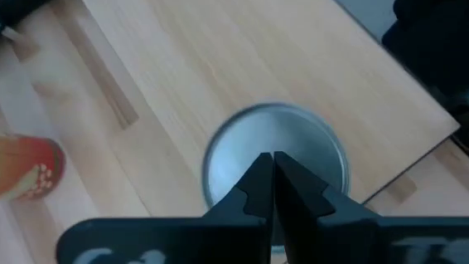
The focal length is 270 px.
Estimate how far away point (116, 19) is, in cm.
27.1
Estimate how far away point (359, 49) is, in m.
0.230
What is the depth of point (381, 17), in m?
0.850
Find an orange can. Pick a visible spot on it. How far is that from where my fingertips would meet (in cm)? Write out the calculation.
Where the fingertips would meet: at (271, 164), depth ~ 11.0 cm
Orange can: at (16, 168), depth ~ 23.8 cm
Forward = object depth - fingertip depth = 23.8 - 11.0 = 12.8 cm
Right of the fingertips ~ -21.6 cm
Down from the fingertips ~ 2.7 cm
Total distance = sqrt(forward**2 + right**2 + down**2) = sqrt(12.8**2 + (-21.6)**2 + 2.7**2) = 25.3 cm
